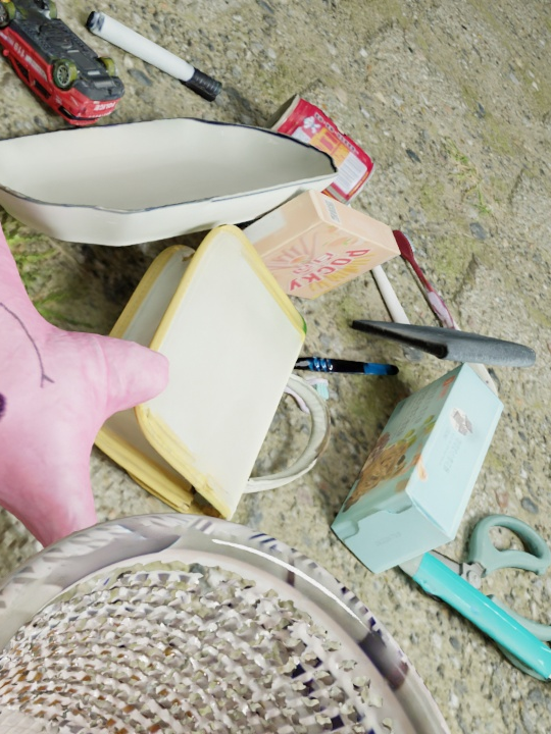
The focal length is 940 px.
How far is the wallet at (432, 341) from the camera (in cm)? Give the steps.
Edge pixels: (353, 328), (535, 358)
Physical span ≈ 15.0 cm
Span in the image = √((535 − 353)² + (358 − 328)²) = 184 px
Depth = focal length × physical span ÷ span in the image = 940 × 15.0 ÷ 184 = 76.6 cm
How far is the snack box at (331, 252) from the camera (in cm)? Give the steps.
Edge pixels: (279, 284), (388, 226)
Physical span ≈ 9.2 cm
Span in the image = √((388 − 279)² + (284 − 226)²) = 123 px
Depth = focal length × physical span ÷ span in the image = 940 × 9.2 ÷ 123 = 70.3 cm
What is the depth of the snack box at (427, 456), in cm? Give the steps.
Edge pixels: (477, 373), (371, 570)
Physical span ≈ 16.6 cm
Span in the image = √((477 − 371)² + (570 − 373)²) = 224 px
Depth = focal length × physical span ÷ span in the image = 940 × 16.6 ÷ 224 = 69.7 cm
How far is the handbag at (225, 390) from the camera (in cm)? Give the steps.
Edge pixels: (227, 224), (227, 519)
Physical span ≈ 18.9 cm
Span in the image = 519 − 224 = 295 px
Depth = focal length × physical span ÷ span in the image = 940 × 18.9 ÷ 295 = 60.2 cm
